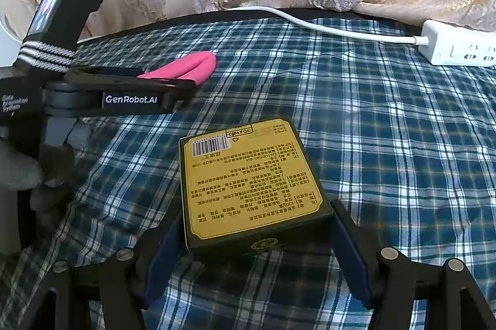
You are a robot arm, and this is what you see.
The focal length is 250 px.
Query: Width across the yellow label at 249,177, please.
Result: 58 millimeters.
Query: Estimate the true distance between the white power strip at 450,45 and the yellow label at 249,177.
Result: 253 millimeters.
